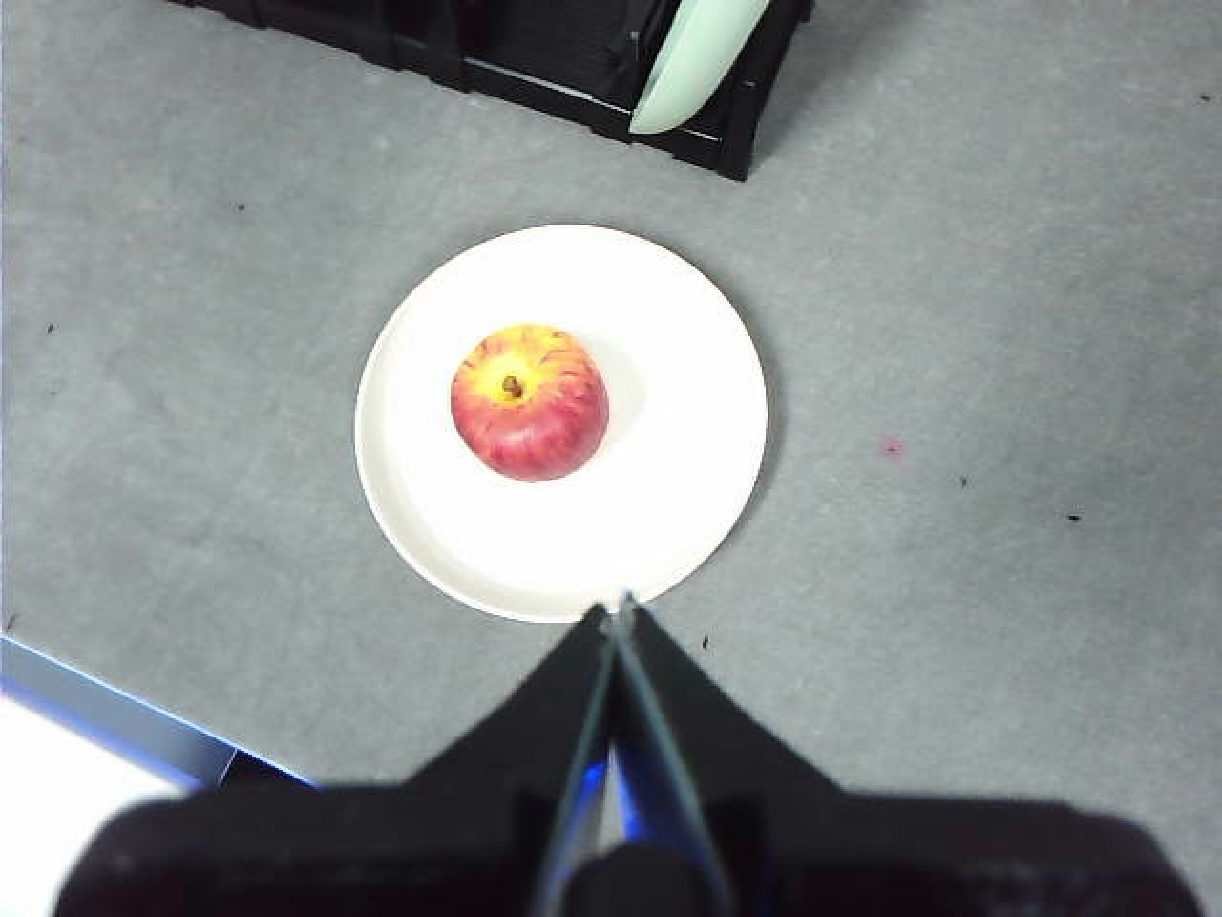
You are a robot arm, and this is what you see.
What would the coordinates of the apple be in the camera's reference frame (x right, y down, z forward), in centimeters?

(-4.3, -2.4, 38.4)

